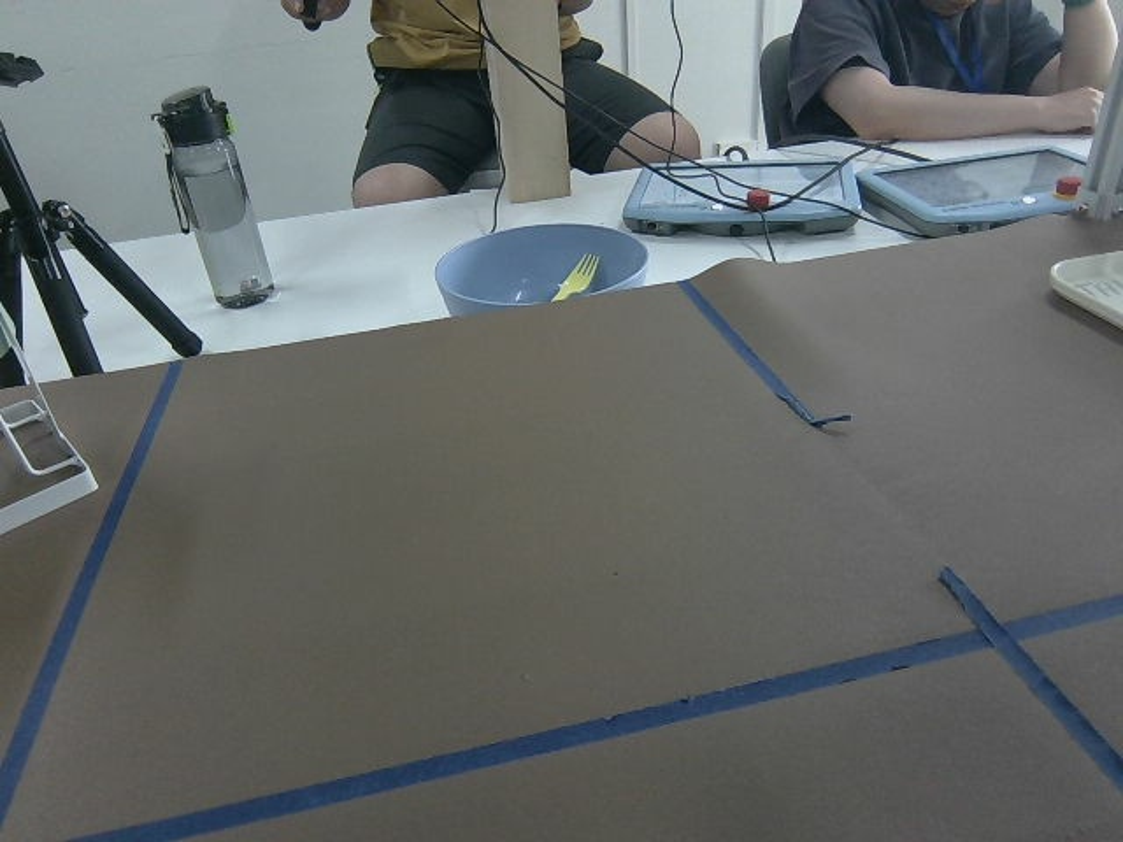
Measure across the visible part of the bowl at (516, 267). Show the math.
Real size ~ 17.6 cm
Edges: (437, 279), (644, 248)
Size in pixels = sqrt((644 - 437)**2 + (279 - 248)**2) = 209 px
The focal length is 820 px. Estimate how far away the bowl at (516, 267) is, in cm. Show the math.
Distance from the camera = focal length * real size / size in pixels = 820 * 17.6 / 209 = 69.1 cm
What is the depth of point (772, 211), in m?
0.86
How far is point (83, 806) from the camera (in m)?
0.36
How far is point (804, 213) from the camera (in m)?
0.84
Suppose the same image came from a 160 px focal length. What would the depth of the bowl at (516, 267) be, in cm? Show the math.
Distance from the camera = focal length * real size / size in pixels = 160 * 17.6 / 209 = 13.5 cm
